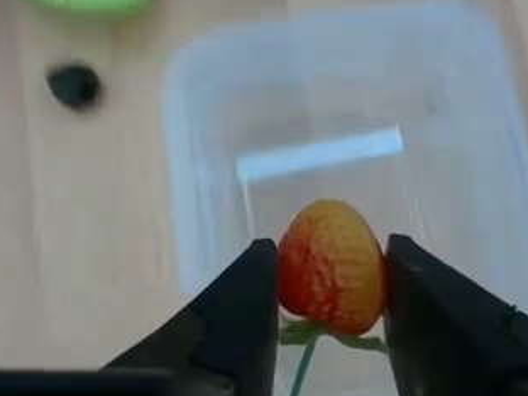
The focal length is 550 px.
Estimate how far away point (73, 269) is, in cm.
25.0
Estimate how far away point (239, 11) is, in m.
0.270
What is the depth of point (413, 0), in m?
0.273
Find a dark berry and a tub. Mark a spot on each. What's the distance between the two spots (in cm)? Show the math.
Dark berry: at (73, 87), depth ≈ 25.7 cm
Tub: at (489, 114), depth ≈ 26.6 cm
Difference in the image plane ≈ 20.0 cm
Depth difference = 26.6 - 25.7 = 0.9 cm
Distance = √(difference in the image plane² + depth difference²) = √(20.0² + 0.9²) = 20.0 cm
